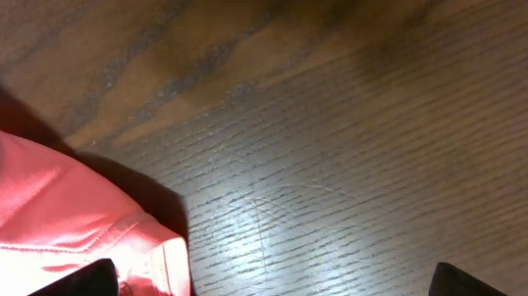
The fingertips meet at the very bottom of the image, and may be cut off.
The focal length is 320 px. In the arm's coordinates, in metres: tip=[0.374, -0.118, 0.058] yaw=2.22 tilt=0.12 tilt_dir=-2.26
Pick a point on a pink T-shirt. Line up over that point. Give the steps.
Pink T-shirt: at (50, 219)
Where the gripper would land: (277, 197)
Offset right in the image ≈ -0.098 m
Offset up in the image ≈ 0.000 m
Image right, in the arm's axes = (cos(yaw), sin(yaw)) = (cos(2.22), sin(2.22)) = (-0.605, 0.797)
Image up, in the arm's axes = (-sin(yaw), cos(yaw)) = (-0.797, -0.605)
Move = offset right × image right + offset up × image up = -0.098 × (-0.605, 0.797) + 0.000 × (-0.797, -0.605) = (0.059, -0.078) m
Goal = tip + move = (0.374, -0.118) + (0.059, -0.078) = (0.433, -0.196) m
Distance to move = √(0.059² + (-0.078)²) = 0.098 m
Lined up already (within 0.02 m)? 0.098 ≥ 0.02, so no
